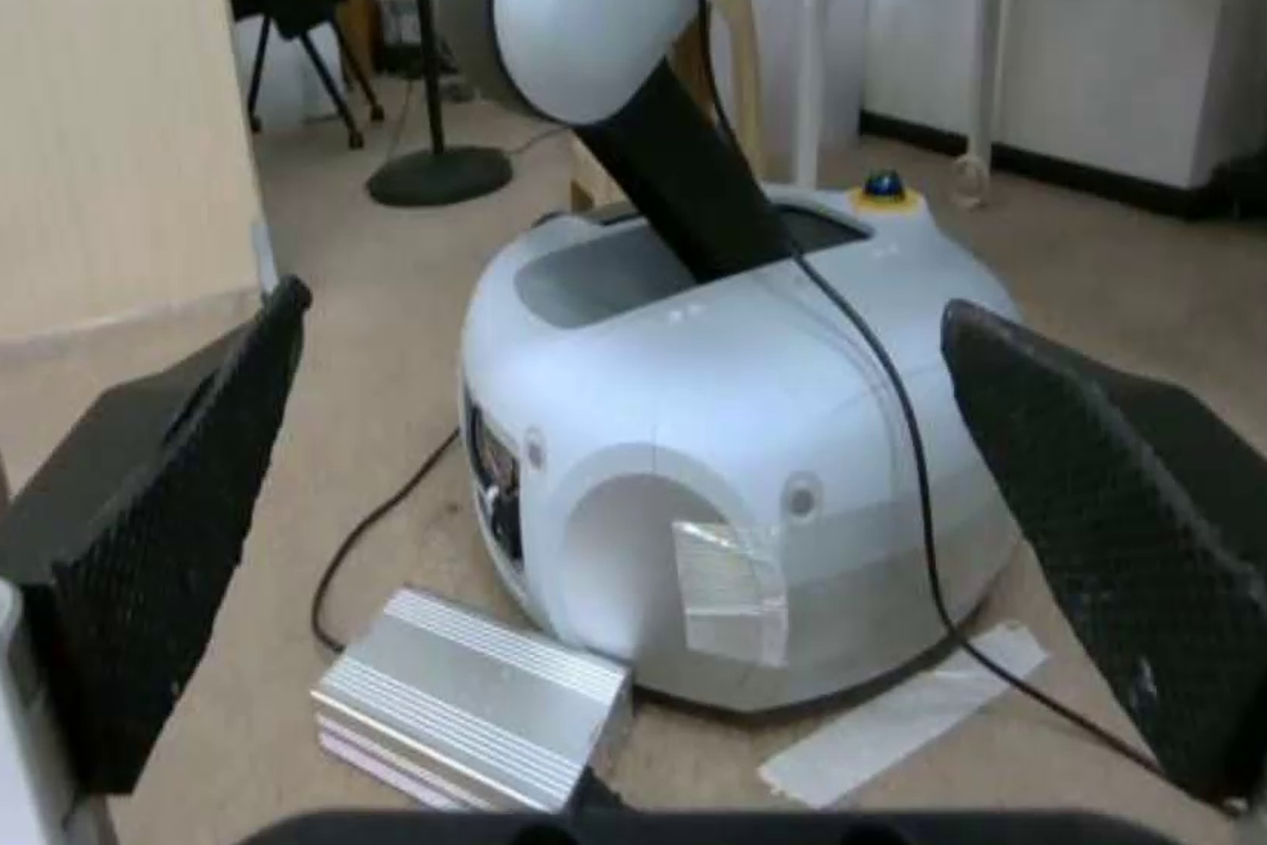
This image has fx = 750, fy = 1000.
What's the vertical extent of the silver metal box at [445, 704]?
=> It's 56 millimeters tall.
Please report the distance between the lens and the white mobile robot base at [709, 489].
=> It's roughly 551 millimeters from the lens.
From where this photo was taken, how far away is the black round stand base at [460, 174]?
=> I'd estimate 1940 millimeters.
